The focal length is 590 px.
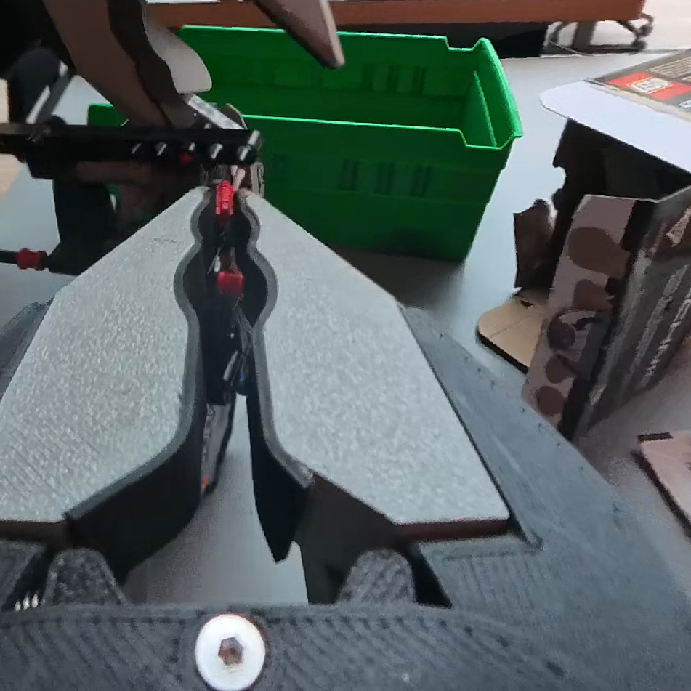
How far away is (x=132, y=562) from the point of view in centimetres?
7.5

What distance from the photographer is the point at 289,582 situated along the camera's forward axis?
258 mm

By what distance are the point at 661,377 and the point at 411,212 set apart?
0.545 feet

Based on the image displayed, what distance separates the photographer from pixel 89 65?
0.552ft

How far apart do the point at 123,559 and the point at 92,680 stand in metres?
0.022

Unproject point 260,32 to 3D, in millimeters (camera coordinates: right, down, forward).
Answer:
(-79, -294, 503)

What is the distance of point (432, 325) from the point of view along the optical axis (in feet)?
0.322

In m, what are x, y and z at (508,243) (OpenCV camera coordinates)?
(0.115, -0.081, 0.461)

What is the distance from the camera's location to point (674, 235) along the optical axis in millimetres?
254

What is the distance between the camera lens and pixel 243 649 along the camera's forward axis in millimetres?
56

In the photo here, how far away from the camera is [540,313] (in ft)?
1.310

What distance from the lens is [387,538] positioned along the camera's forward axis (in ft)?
0.229

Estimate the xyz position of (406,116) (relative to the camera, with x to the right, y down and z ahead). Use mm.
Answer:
(54, -218, 545)

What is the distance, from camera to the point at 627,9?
0.792m
